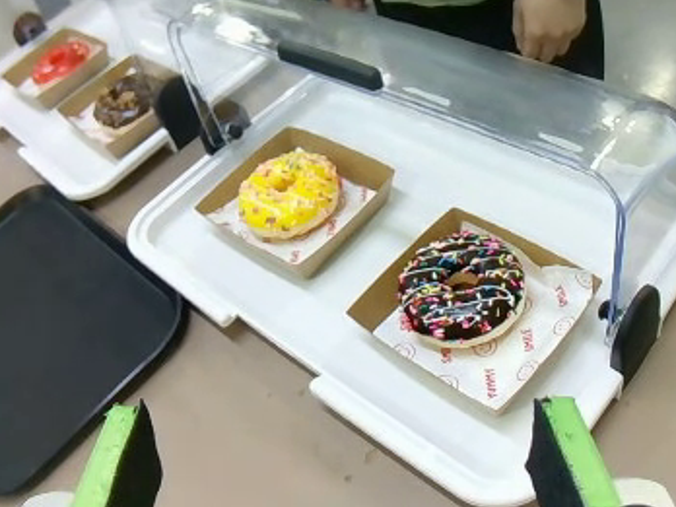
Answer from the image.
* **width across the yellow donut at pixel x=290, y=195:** 9 cm
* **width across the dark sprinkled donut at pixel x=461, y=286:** 9 cm
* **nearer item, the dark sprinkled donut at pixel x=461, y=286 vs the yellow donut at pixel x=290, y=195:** The dark sprinkled donut
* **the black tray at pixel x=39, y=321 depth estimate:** 61 cm
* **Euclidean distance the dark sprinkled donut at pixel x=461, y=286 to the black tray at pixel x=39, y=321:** 41 cm
